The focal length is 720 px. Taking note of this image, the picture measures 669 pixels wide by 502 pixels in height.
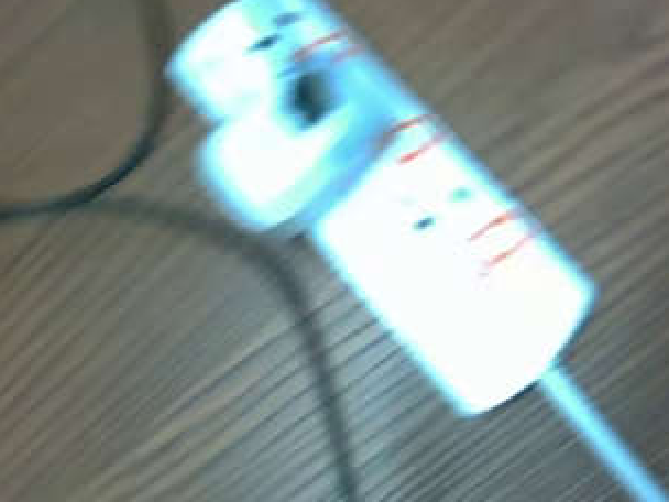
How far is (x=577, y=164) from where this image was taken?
29.9cm

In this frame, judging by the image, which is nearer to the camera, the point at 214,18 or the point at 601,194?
the point at 601,194

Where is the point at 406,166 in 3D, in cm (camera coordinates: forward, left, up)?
(28.8, -2.7, 3.3)

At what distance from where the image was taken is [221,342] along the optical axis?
0.320 metres

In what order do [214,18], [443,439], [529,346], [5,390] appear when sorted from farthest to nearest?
1. [5,390]
2. [214,18]
3. [443,439]
4. [529,346]

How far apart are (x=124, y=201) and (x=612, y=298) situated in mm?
222

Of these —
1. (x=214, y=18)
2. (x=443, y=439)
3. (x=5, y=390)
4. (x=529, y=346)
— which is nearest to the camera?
(x=529, y=346)

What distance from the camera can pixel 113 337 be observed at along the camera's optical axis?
33.2cm

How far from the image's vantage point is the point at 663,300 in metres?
0.283

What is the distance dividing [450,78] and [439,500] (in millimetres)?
177

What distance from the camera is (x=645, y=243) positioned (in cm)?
28.8

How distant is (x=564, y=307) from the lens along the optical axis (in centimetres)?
26.7

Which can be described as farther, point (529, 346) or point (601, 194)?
point (601, 194)

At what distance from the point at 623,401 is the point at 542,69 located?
138mm

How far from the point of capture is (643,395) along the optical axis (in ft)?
0.913

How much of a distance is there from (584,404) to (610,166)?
0.310ft

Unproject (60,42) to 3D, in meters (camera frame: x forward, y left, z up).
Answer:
(0.367, 0.143, 0.108)

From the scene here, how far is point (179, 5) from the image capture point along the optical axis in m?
0.353

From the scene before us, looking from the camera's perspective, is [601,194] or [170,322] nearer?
[601,194]

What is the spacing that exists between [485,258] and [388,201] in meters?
0.043

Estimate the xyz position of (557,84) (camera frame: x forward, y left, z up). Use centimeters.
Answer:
(30.6, -9.1, 6.8)

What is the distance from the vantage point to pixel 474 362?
10.65 inches

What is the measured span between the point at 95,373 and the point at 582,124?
0.792ft
